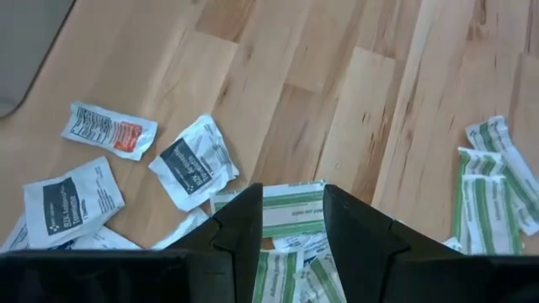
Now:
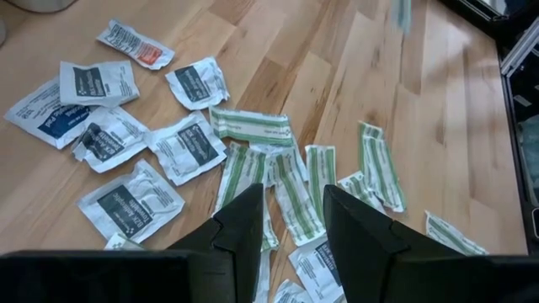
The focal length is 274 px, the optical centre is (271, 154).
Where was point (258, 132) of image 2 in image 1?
[284, 217]
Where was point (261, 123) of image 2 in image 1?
[287, 201]
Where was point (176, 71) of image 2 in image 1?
[162, 153]
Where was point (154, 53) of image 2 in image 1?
[132, 133]
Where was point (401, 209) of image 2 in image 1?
hidden
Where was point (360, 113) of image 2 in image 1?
[449, 134]
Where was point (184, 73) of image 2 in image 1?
[173, 153]
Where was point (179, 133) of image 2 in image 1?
hidden
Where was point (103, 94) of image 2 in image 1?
[79, 221]
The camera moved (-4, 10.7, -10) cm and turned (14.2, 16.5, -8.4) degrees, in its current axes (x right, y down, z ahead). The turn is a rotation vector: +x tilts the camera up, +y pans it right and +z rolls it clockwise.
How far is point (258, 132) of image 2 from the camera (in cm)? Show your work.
Same point in image 1: (284, 217)
Lens distortion: small
Without the rotation = (284, 217) rotated by (-14.2, -16.5, 8.4) degrees = (185, 294)
Shift in y = 294 − 132 = 162 px
Pixels from centre = 294 − 154 = 140 px
Depth = (focal length × move down − pixels from centre × move ahead) / shift = (274 × 10.7 − 140 × (-10)) / 162 = (2931.8 − (-1400)) / 162 = 4331.8 / 162 = 26.7 cm
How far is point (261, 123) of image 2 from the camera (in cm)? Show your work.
Same point in image 1: (287, 201)
Lens distortion: small
Without the rotation = (287, 201) rotated by (-14.2, -16.5, 8.4) degrees = (191, 274)
Shift in y = 274 − 123 = 151 px
Pixels from centre = 274 − 154 = 120 px
Depth = (focal length × move down − pixels from centre × move ahead) / shift = (274 × 10.7 − 120 × (-10)) / 151 = (2931.8 − (-1200)) / 151 = 4131.8 / 151 = 27.4 cm
